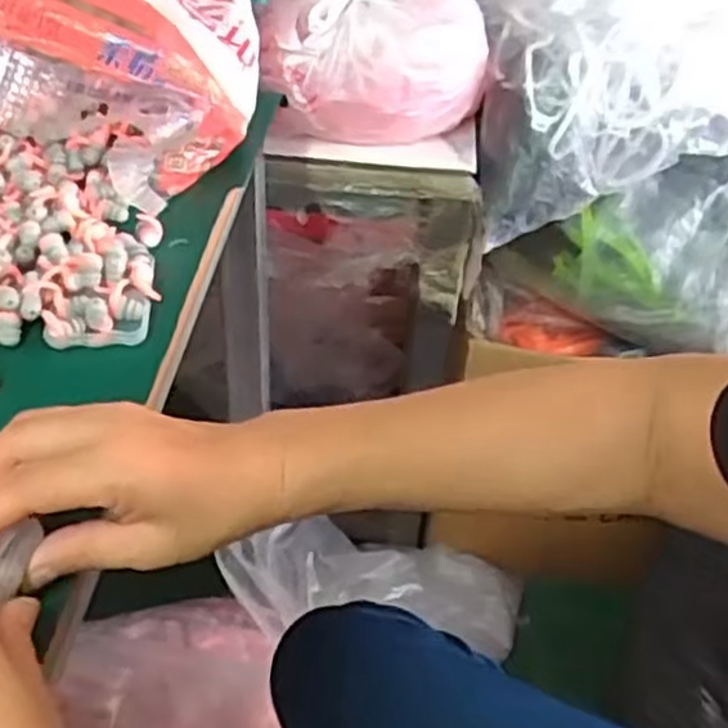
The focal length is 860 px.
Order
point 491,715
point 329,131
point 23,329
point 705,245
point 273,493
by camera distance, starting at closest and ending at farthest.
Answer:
point 273,493
point 23,329
point 491,715
point 329,131
point 705,245

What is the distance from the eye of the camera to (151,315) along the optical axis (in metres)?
0.489

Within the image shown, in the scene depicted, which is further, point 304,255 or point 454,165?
point 304,255

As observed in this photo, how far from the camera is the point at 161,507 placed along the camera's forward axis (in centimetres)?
34.7

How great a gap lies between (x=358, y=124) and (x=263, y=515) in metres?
0.463

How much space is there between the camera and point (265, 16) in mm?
737

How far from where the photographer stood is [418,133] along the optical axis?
0.761 m

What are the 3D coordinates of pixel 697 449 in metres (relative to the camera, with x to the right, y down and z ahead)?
(0.149, 0.037, 0.393)

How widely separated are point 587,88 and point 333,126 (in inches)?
9.04

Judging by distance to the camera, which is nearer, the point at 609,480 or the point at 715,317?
the point at 609,480

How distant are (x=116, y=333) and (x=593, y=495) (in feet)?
0.850

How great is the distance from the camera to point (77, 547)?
1.165 ft

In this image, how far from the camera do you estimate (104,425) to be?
13.72 inches

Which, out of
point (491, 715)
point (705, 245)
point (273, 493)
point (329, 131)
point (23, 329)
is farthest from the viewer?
point (705, 245)

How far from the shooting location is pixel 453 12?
733 millimetres

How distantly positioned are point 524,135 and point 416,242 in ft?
0.457

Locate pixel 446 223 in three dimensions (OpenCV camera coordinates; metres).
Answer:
(0.078, -0.132, 0.798)

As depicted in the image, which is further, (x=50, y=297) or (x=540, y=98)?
(x=540, y=98)

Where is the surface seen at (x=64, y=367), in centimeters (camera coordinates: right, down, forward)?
(-16.2, 0.1, 46.2)

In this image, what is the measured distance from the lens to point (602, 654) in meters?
1.085

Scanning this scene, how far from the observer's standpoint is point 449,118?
2.514ft

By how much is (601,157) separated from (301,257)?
315mm

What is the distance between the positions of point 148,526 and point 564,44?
615 millimetres
